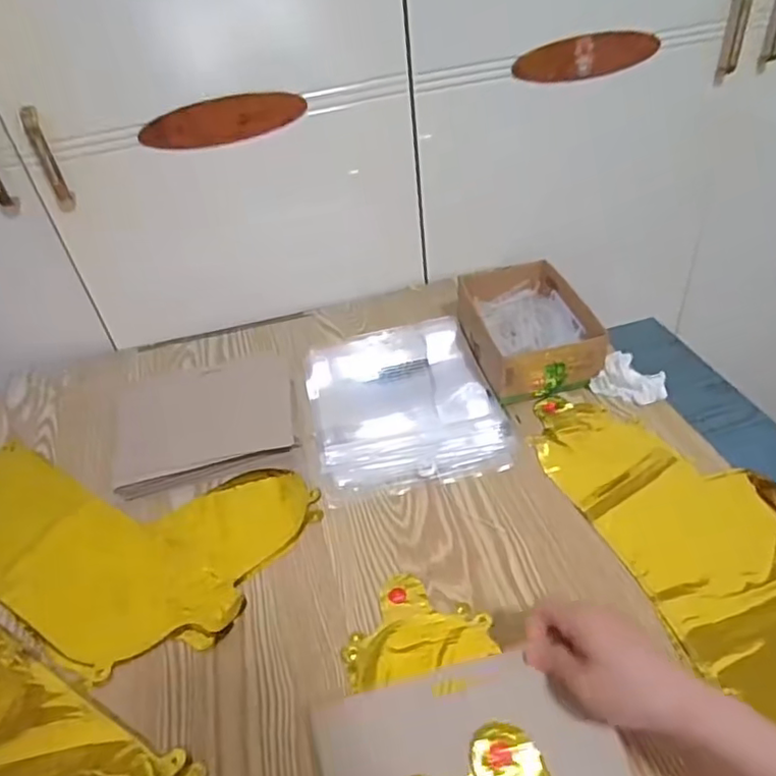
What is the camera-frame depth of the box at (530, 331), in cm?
73.3
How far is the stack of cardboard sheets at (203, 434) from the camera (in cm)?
70.3
